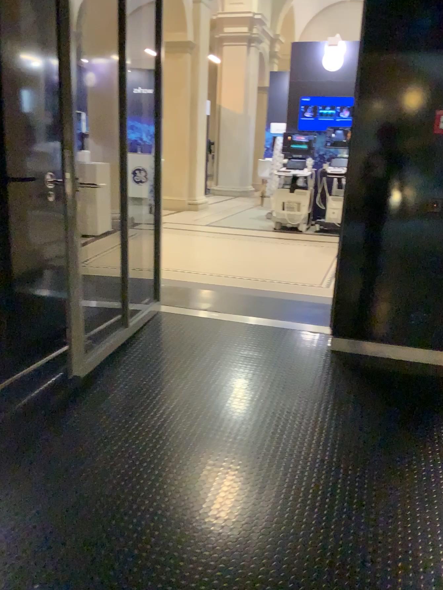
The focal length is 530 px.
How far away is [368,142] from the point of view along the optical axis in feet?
10.3

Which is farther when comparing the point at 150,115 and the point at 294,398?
the point at 150,115

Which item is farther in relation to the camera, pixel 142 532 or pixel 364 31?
pixel 364 31

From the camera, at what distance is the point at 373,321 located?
3.41 metres

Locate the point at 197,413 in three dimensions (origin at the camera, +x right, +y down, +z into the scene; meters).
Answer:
(-0.12, 0.61, 2.73)

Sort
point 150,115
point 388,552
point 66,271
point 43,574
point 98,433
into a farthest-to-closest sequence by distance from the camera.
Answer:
point 150,115 → point 66,271 → point 98,433 → point 388,552 → point 43,574

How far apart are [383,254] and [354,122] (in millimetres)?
825

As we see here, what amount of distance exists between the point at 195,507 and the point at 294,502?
1.30 feet

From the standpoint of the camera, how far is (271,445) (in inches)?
97.6

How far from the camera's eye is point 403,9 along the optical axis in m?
2.90

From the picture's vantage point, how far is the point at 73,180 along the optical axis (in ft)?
8.46

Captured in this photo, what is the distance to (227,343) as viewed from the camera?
359cm

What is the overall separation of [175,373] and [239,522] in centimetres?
125

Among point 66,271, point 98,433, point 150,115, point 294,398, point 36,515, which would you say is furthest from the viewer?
point 150,115

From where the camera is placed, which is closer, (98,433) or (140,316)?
(98,433)

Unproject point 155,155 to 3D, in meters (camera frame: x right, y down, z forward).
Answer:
(-0.48, -1.02, 3.83)

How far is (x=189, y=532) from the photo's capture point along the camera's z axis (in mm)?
1955

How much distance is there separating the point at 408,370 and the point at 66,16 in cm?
266

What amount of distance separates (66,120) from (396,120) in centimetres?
186

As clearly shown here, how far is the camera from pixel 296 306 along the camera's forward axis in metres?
4.37

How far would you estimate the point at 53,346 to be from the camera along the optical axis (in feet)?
9.59

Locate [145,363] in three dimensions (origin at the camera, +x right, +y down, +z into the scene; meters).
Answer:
(-0.47, 0.42, 3.25)

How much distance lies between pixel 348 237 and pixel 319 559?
6.75ft
